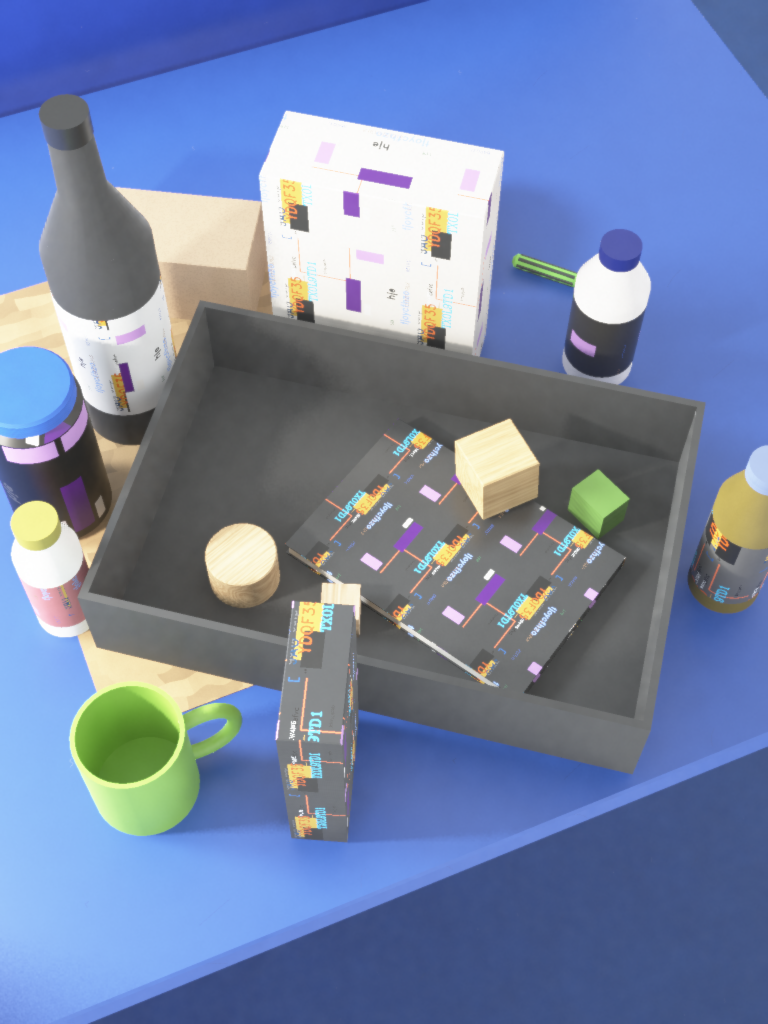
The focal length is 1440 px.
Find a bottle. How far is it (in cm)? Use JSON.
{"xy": [50, 567], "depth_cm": 93.5}
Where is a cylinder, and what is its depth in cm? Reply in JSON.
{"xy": [242, 565], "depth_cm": 100.0}
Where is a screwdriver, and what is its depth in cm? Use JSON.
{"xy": [545, 270], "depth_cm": 117.7}
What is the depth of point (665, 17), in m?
1.35
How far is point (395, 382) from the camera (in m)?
1.09
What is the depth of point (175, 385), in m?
1.04
